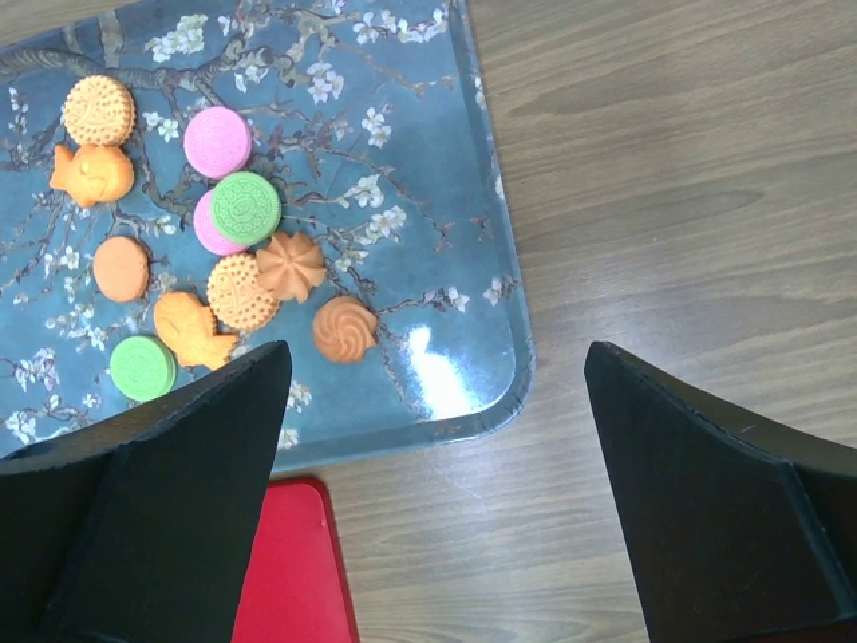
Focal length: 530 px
How wide must the gripper open to fit around the dotted orange cookie at <99, 110> in metres? A rough figure will do. -> 0.05
